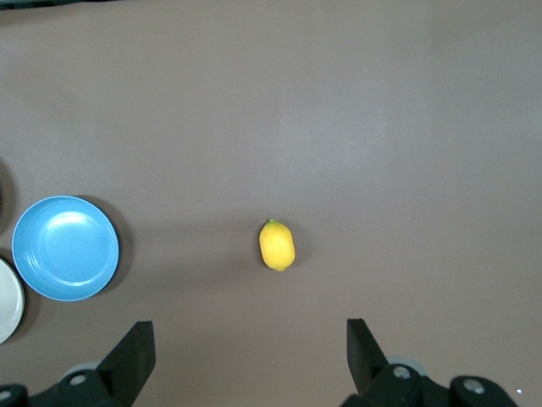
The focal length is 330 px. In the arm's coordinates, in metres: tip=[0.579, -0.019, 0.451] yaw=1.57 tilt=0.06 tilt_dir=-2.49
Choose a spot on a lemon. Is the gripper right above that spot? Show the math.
Lemon: at (275, 236)
Where the gripper would land: (273, 222)
Offset right in the picture ≈ 0.005 m
Offset up in the picture ≈ -0.022 m
Picture right, in the arm's axes = (cos(yaw), sin(yaw)) = (cos(1.57), sin(1.57)) = (0.001, 1.000)
Picture up, in the arm's axes = (-sin(yaw), cos(yaw)) = (-1.000, 0.001)
Move = offset right × picture right + offset up × picture up = 0.005 × (0.001, 1.000) + (-0.022) × (-1.000, 0.001) = (0.022, 0.005) m
New position = tip + move = (0.579, -0.019) + (0.022, 0.005) = (0.601, -0.014) m
Distance to move = √(0.022² + 0.005²) = 0.023 m
Lined up (within 0.02 m)? 0.023 ≥ 0.02, so no
